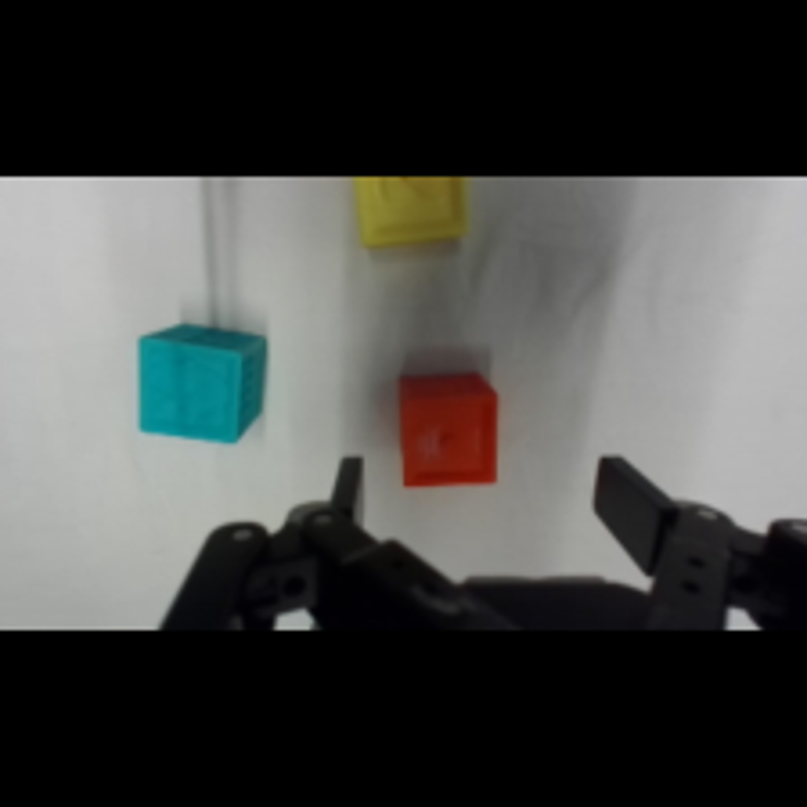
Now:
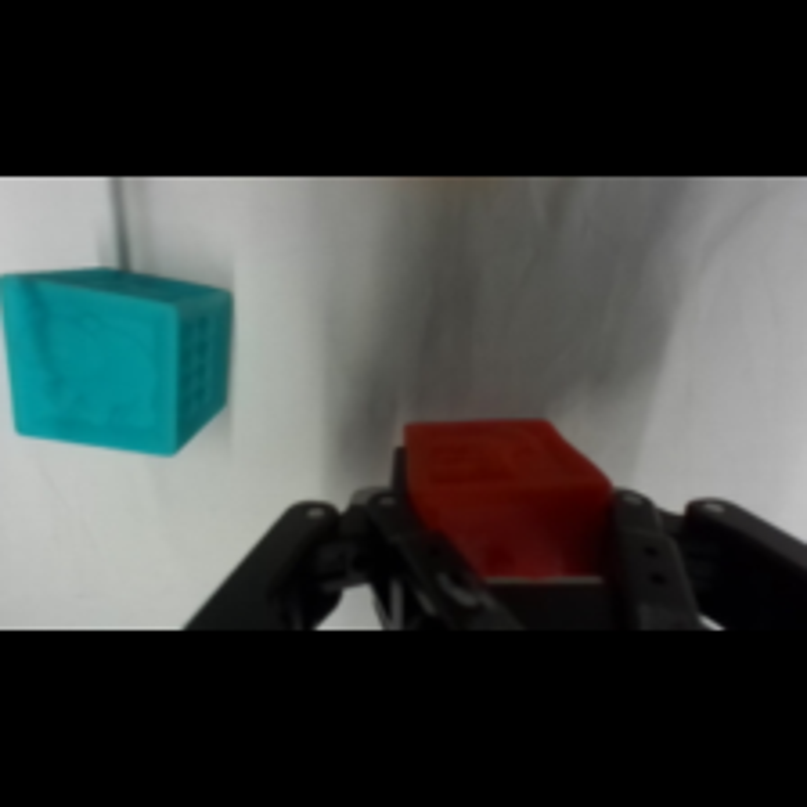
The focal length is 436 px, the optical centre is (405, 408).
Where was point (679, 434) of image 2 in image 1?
[572, 427]
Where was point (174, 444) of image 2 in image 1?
[235, 436]
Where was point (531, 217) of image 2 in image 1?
[461, 287]
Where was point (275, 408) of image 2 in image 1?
[295, 413]
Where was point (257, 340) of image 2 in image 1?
[283, 368]
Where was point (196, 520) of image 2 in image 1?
[240, 493]
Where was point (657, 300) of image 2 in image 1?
[548, 338]
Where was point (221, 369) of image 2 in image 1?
[260, 387]
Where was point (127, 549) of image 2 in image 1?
[191, 514]
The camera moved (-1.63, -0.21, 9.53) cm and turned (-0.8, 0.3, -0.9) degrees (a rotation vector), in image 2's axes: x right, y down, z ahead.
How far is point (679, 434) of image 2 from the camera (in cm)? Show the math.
Match in image 1: (572, 427)
Lens distortion: small
With the camera's turn undone = (572, 427) rotated by (0.8, -0.3, 0.9) degrees = (569, 423)
Parallax in x = 569 - 679 = -110 px
Pixels from centre = 569 - 405 = 164 px
Depth = (focal length × move right - pixels from centre × move ahead) / parallax = (436 × (-1.63) - 164 × 9.53) / (-110) = (-710.68 - 1562.92) / (-110) = -2273.6 / (-110) = 20.7 cm
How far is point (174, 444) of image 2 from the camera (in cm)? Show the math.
Match in image 1: (235, 436)
Lens distortion: small
With the camera's turn undone = (235, 436) rotated by (0.8, -0.3, 0.9) degrees = (232, 427)
Parallax in x = 232 - 174 = 58 px
Pixels from centre = 232 - 405 = -173 px
Depth = (focal length × move right - pixels from centre × move ahead) / parallax = (436 × (-1.63) - (-173) × 9.53) / 58 = (-710.68 - (-1648.69)) / 58 = 938.01 / 58 = 16.2 cm
